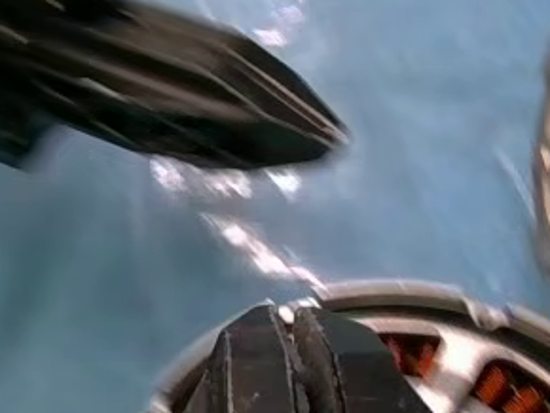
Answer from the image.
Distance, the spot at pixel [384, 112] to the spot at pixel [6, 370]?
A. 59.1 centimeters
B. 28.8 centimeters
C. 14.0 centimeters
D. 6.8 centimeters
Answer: C
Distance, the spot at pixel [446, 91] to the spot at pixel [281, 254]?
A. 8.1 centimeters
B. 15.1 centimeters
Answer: A
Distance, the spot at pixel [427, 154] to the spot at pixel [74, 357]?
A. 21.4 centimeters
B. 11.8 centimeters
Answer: B
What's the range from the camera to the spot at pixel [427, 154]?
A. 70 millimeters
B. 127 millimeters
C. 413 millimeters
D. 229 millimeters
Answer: D
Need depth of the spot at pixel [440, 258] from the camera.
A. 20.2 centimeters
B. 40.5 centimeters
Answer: A
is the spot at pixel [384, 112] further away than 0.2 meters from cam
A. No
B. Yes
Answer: B
